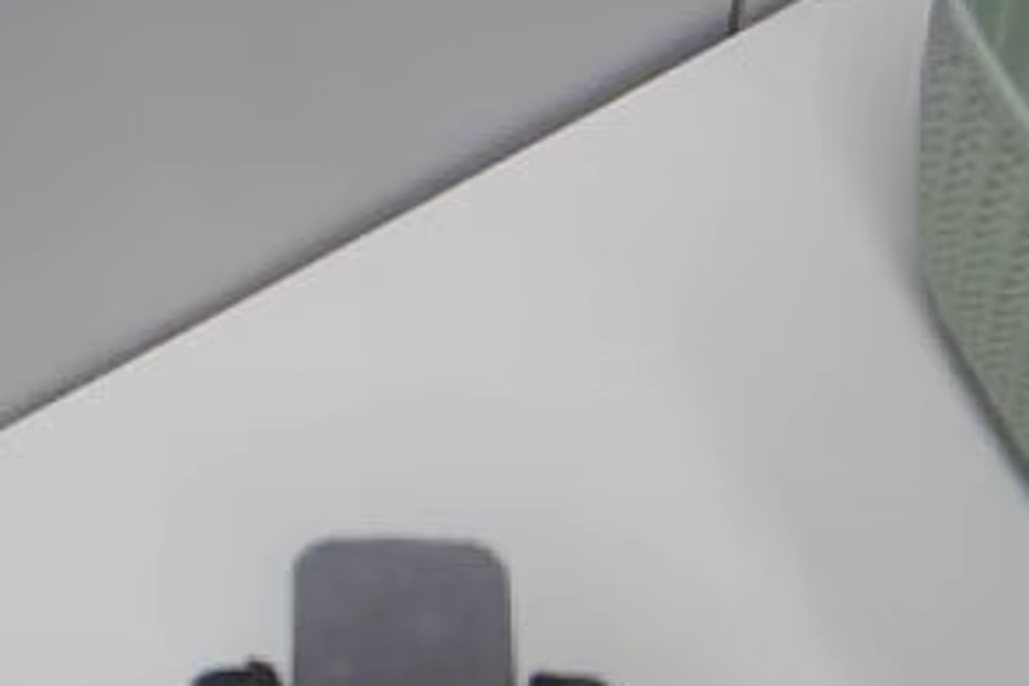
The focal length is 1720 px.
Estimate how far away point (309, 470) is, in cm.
35.5
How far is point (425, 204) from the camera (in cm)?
39.8
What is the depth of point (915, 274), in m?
0.372
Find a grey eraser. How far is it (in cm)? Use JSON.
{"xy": [404, 666], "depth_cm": 11.5}
